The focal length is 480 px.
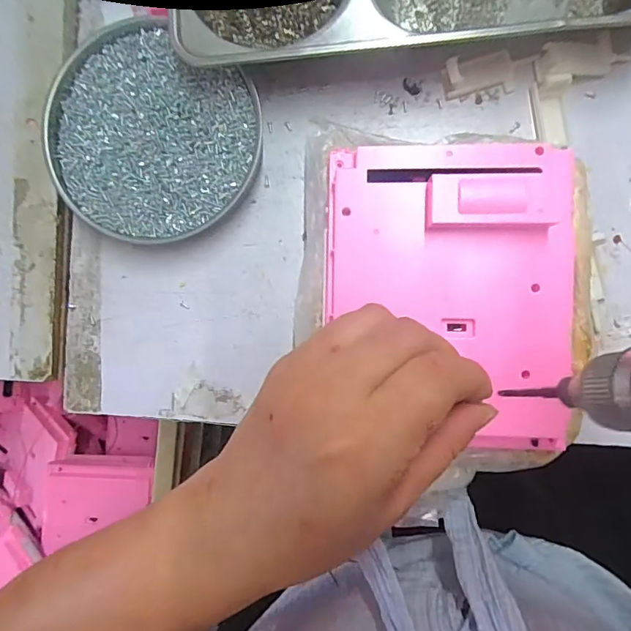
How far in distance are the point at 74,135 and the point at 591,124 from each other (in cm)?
32.5

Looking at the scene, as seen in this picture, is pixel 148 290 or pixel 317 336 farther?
pixel 148 290

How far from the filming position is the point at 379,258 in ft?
0.819

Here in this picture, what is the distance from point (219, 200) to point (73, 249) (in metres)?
0.109

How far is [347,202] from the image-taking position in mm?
250

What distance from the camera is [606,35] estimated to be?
29.0cm

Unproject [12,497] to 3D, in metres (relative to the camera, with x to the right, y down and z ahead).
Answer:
(-0.458, 0.275, 0.725)

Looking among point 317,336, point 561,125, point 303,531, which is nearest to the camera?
point 303,531

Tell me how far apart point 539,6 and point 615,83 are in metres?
0.067

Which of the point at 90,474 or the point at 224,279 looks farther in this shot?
the point at 90,474

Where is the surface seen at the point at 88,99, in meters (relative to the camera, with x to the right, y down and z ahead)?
(-0.145, -0.138, 0.306)

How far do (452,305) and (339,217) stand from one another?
74 mm

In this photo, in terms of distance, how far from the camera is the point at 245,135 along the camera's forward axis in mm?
301

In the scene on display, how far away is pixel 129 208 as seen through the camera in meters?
0.301

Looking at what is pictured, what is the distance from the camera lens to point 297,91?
312 millimetres

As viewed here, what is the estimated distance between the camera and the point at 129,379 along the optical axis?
0.324 m

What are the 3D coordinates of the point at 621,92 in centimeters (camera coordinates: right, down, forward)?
(18.9, -13.8, 29.7)

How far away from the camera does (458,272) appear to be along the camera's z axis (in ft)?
0.812

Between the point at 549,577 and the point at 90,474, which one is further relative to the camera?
the point at 90,474

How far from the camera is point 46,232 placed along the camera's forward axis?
1.025 ft

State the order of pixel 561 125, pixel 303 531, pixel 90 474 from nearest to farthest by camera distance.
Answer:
1. pixel 303 531
2. pixel 561 125
3. pixel 90 474

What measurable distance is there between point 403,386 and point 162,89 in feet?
0.830

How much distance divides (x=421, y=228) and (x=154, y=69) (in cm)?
19.9
